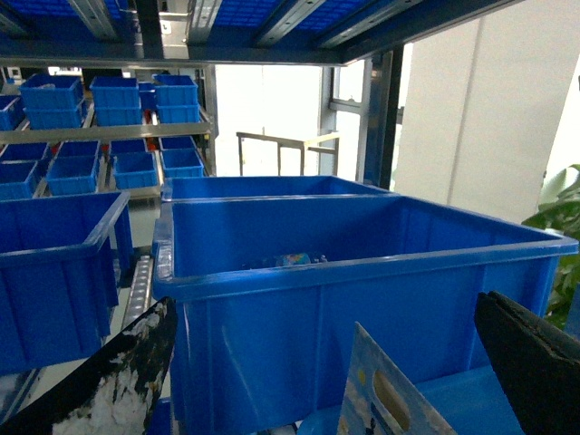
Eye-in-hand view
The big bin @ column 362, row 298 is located 255 mm from the end effector's fingertips.
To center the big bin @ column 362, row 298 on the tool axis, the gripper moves 53 mm right and 166 mm down.
